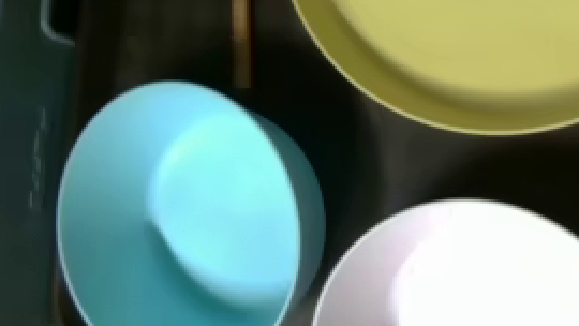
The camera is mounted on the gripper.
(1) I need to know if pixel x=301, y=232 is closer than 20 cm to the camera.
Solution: no
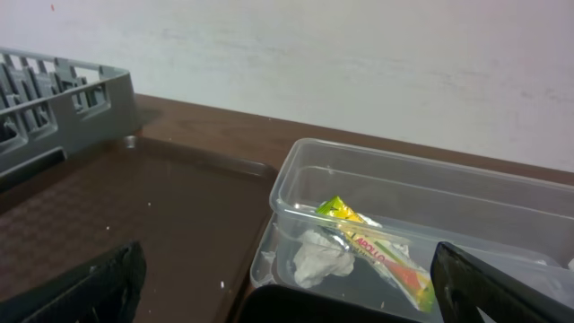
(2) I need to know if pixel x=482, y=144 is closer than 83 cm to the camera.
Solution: yes
